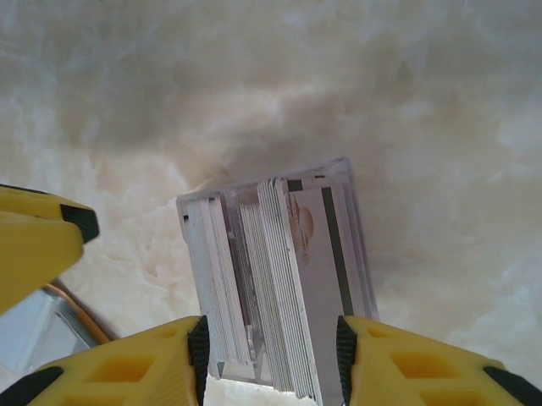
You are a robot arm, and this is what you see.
Question: closer to camera: pixel (248,376) or the stacked cards at pixel (296,279)?
(A) pixel (248,376) (B) the stacked cards at pixel (296,279)
Answer: (B) the stacked cards at pixel (296,279)

Question: From where this photo was taken, how far away is pixel (85,304)?
(A) 282 mm (B) 59 mm (C) 128 mm
Answer: (A) 282 mm

Question: How long would a straight line from the stacked cards at pixel (296,279) to pixel (95,63) be?
(A) 244 mm (B) 385 mm (C) 607 mm
Answer: (A) 244 mm

Question: is pixel (233,290) nearer to camera compared to pixel (52,119)
(A) Yes (B) No
Answer: (A) Yes

Question: How far back from the lens is pixel (95,63)?
(A) 502 mm (B) 259 mm
Answer: (B) 259 mm

Question: Estimate depth: pixel (144,264).
(A) 524 mm (B) 255 mm (C) 124 mm
Answer: (B) 255 mm

Question: From pixel (85,304), how far is pixel (233,290)?
(A) 188 mm (B) 291 mm (C) 121 mm (D) 450 mm
Answer: (A) 188 mm

Question: What distance separates pixel (144,264) from pixel (413,337)?
(A) 711 mm (B) 222 mm (C) 397 mm
Answer: (B) 222 mm

